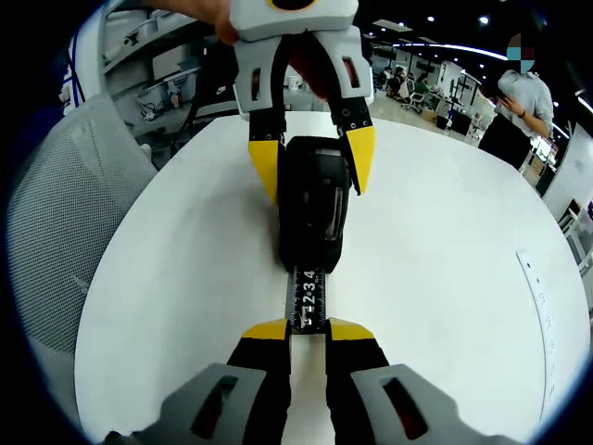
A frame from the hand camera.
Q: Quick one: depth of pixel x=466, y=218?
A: Its depth is about 0.206 m.
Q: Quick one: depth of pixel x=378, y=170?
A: Its depth is about 0.262 m.
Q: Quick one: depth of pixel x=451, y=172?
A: Its depth is about 0.287 m.
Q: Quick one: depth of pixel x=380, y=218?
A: Its depth is about 0.198 m.
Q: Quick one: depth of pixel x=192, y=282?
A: Its depth is about 0.143 m.
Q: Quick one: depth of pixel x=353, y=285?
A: Its depth is about 0.148 m.
